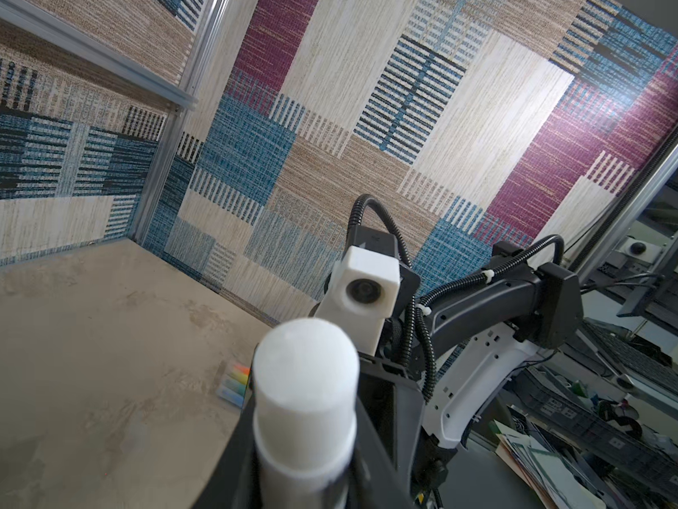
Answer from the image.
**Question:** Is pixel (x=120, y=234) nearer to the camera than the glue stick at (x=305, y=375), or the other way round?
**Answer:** the glue stick at (x=305, y=375)

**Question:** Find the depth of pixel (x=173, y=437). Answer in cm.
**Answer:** Roughly 37.6 centimetres.

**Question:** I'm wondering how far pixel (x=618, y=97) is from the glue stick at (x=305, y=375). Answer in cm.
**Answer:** It's about 90.5 centimetres.

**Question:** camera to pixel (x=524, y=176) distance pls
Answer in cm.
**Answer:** It's 70.5 centimetres away.

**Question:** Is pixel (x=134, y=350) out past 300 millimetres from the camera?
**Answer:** yes

